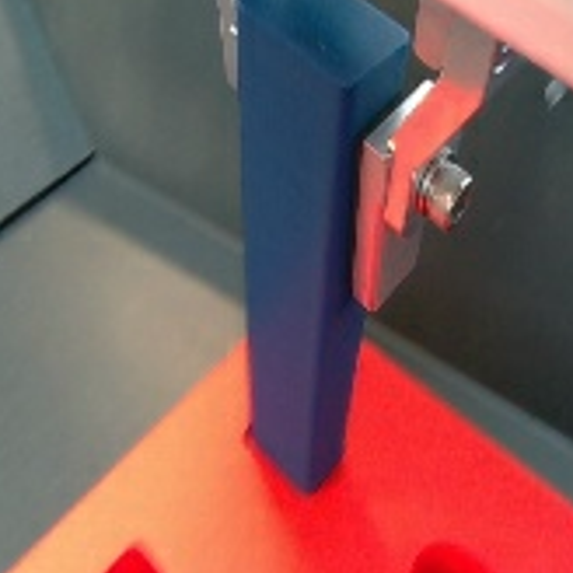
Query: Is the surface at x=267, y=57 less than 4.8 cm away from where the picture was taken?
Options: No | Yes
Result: No
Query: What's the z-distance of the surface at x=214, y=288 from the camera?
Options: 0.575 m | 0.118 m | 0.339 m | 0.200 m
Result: 0.339 m
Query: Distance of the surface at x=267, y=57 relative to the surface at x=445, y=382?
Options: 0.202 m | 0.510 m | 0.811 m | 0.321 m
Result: 0.202 m
